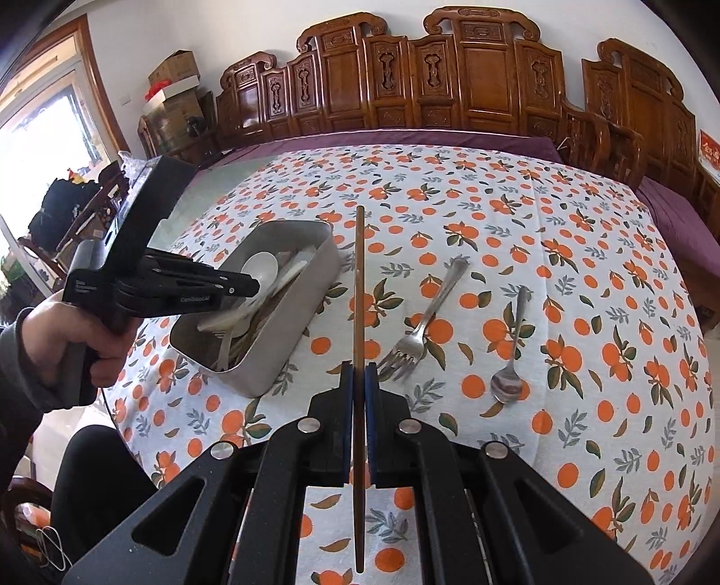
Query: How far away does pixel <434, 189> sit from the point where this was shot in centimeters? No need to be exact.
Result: The depth is 43 cm.
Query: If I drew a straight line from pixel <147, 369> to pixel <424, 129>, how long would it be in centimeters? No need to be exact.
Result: It's about 127 cm.
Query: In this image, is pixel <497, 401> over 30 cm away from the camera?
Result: No
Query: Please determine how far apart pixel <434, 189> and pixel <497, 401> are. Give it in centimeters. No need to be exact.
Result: Approximately 36 cm.
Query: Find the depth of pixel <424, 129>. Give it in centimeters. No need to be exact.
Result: I'd estimate 103 cm.
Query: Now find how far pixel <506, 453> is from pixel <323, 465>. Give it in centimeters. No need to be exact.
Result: Roughly 5 cm in a straight line.
